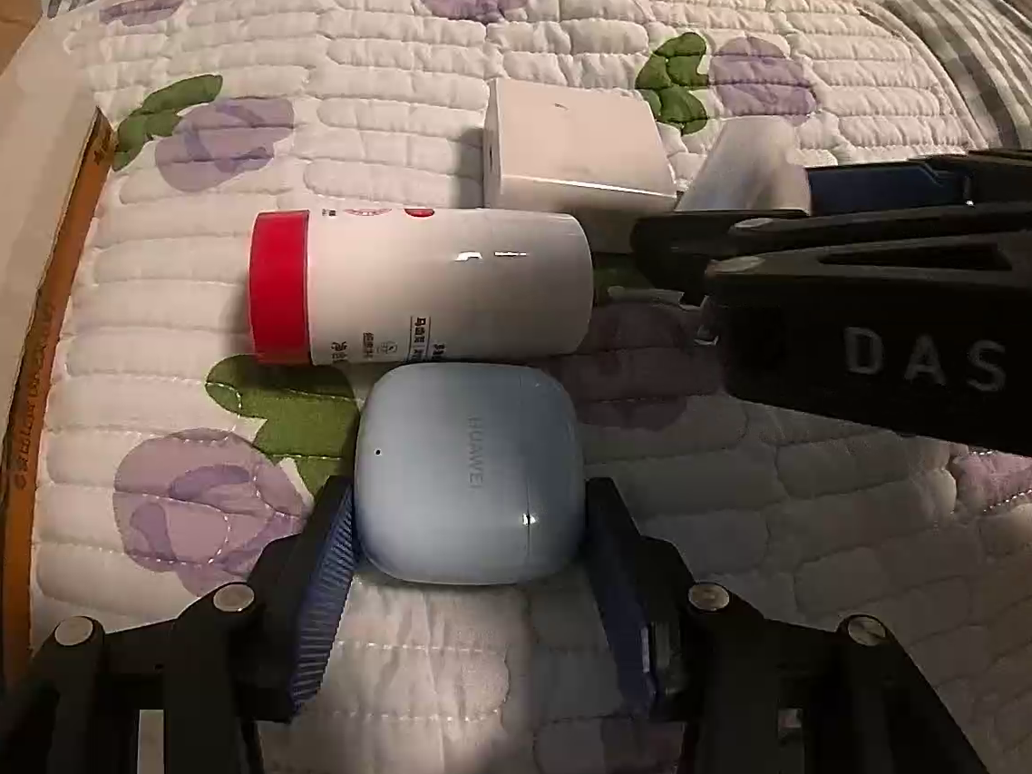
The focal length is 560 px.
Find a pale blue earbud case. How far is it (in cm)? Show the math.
Position in the image: (468, 474)
Edges: (354, 471), (584, 477)
Size in pixels = sqrt((584 - 354)^2 + (477 - 471)^2) = 230 px
Physical size: about 4.5 cm
Distance = focal length * physical size / size in pixels = 560 * 4.5 / 230 = 11.0 cm
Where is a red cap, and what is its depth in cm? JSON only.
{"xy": [280, 288], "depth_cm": 10.7}
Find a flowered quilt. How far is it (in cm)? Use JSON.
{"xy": [398, 30], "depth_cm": 17.7}
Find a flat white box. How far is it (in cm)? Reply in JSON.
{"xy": [574, 146], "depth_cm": 14.2}
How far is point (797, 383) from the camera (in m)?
0.065
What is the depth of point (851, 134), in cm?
15.6
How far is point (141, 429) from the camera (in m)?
0.115
